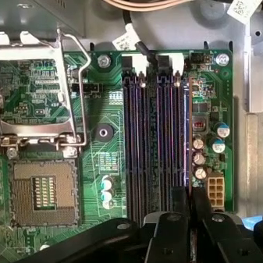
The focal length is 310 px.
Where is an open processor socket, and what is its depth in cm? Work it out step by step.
Pixel: (39, 193)
Endpoints: (12, 193), (77, 192)
Apparent size = √((77 − 12)² + (193 − 192)²) = 65 px
Actual size ≈ 4.0 cm
Depth = focal length × actual size / apparent size = 310 × 4.0 / 65 = 19.1 cm
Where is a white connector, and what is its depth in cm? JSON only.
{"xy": [215, 191], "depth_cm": 18.5}
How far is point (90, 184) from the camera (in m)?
0.19
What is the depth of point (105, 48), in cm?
19.5
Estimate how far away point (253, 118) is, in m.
0.21
